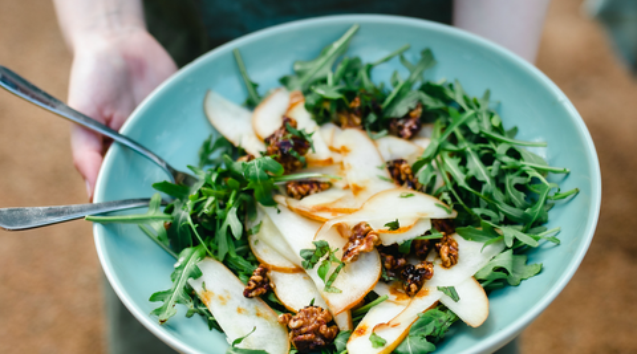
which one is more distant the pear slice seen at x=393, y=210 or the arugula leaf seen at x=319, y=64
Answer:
arugula leaf
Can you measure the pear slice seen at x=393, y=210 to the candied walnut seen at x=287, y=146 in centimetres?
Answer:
7.6
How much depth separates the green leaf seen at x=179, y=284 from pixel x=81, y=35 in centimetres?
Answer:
10.3
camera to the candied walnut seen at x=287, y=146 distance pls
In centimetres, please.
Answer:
36.9
